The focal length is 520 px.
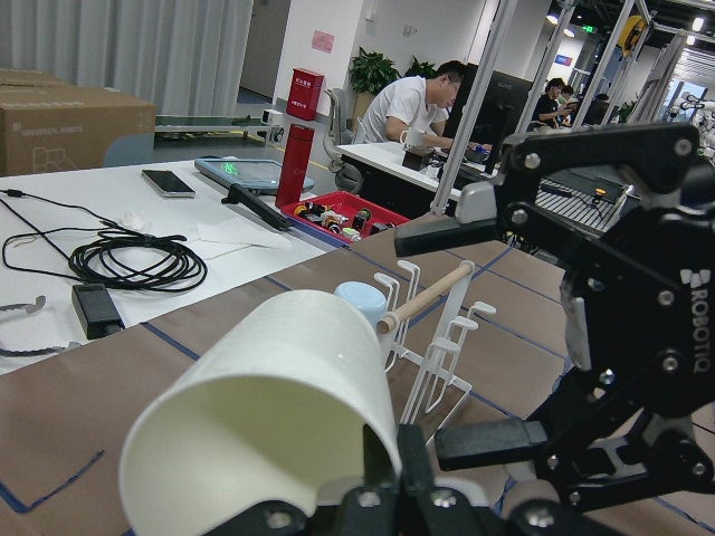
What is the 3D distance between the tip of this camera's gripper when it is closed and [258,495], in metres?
0.050

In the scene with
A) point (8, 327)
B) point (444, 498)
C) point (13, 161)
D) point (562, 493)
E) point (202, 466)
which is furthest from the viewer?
point (13, 161)

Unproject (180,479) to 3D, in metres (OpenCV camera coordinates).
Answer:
(-0.056, 0.065, 0.161)

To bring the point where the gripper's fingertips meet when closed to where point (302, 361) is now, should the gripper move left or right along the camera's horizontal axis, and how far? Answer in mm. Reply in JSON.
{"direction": "left", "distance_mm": 28}

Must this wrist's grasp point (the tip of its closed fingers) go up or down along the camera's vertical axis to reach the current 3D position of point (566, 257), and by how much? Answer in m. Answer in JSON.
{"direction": "up", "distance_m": 0.062}

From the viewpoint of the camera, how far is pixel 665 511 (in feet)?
2.001

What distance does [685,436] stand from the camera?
0.194 meters

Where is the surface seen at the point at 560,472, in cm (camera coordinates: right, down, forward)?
(7.6, 7.8, 19.8)

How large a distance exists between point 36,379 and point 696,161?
598 millimetres

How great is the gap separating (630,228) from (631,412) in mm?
67

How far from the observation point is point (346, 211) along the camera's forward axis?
141.3 centimetres

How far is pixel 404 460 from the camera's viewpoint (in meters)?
0.135

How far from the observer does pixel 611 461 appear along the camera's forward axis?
0.661 ft

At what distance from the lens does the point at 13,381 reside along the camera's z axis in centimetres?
52.6

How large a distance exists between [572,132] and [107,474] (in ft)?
1.554

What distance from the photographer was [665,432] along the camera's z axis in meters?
0.195

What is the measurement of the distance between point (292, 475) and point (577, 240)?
124 mm

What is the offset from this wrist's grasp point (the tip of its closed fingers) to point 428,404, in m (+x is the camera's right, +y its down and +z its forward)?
(0.075, 0.115, 0.504)

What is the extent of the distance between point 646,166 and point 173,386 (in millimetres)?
161

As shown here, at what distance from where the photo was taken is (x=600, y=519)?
57.1 cm

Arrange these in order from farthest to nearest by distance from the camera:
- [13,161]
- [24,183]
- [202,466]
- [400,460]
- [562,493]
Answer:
[13,161] → [24,183] → [562,493] → [202,466] → [400,460]

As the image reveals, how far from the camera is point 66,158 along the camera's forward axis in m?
2.681

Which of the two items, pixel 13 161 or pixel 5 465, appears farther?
pixel 13 161

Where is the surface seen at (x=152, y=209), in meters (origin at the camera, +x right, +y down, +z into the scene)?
(-0.467, -0.137, 1.164)

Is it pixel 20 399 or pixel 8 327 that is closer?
pixel 20 399

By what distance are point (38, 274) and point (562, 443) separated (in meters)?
0.875

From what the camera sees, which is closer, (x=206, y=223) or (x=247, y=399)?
(x=247, y=399)
